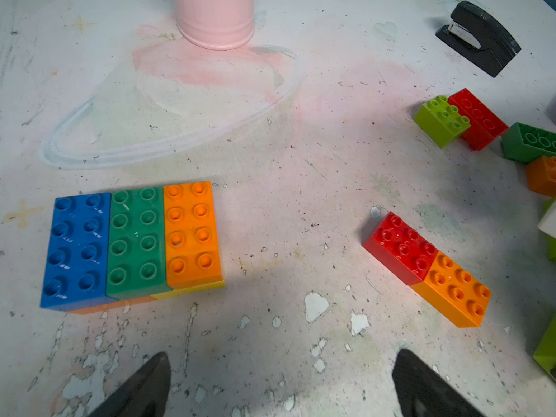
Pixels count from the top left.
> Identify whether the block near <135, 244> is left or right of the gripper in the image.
Easy: left.
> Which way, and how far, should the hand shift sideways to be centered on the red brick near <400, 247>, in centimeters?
About 9.3 centimeters to the right, I think.
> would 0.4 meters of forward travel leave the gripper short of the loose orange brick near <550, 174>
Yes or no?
No.
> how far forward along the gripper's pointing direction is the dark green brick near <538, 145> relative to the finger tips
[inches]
I'd say 8.1 inches.
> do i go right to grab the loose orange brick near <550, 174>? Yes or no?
Yes.
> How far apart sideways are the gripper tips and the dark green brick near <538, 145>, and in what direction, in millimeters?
279 millimeters to the right.
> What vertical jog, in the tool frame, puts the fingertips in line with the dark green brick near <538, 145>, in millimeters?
The gripper should go 34 millimeters up.
